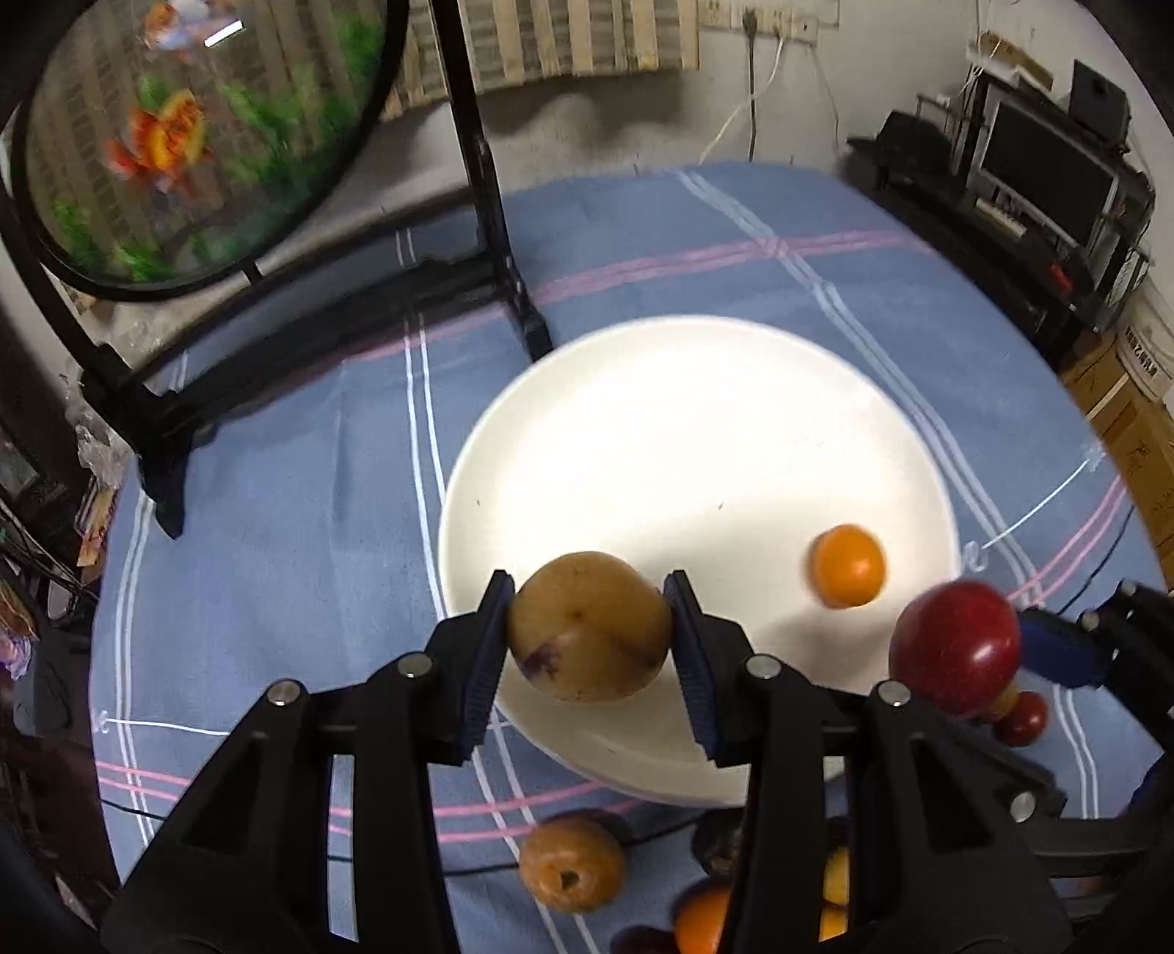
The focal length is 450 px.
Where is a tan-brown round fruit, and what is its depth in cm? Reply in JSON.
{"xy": [589, 626], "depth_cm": 9.4}
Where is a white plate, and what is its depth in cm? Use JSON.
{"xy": [661, 412], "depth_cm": 25.4}
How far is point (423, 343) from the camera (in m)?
0.326
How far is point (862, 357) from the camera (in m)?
0.265
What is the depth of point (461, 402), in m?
0.288
